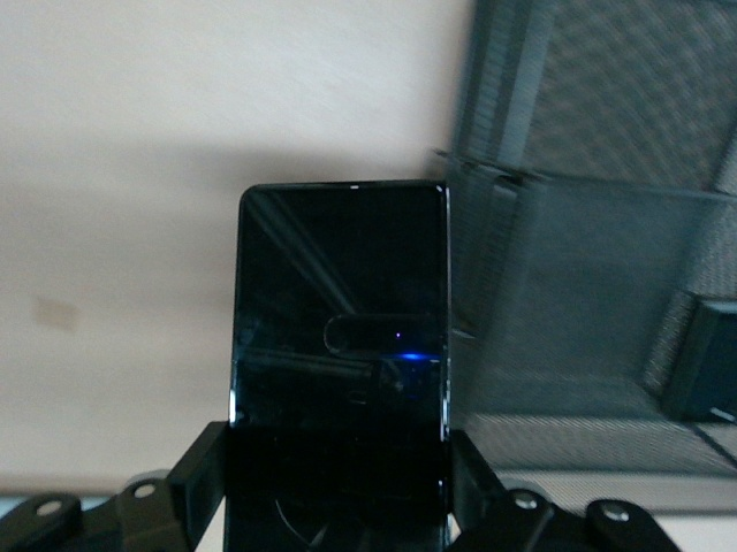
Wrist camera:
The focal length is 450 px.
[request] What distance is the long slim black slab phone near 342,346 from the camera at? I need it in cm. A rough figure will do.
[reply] 14 centimeters
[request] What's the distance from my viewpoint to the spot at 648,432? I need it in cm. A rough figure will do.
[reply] 37 centimeters
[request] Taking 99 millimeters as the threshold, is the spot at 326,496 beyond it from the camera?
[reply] yes
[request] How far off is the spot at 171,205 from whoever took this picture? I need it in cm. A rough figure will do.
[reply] 33 centimeters
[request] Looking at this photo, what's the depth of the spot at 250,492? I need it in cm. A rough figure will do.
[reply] 14 centimeters
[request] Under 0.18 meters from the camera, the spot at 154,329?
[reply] no
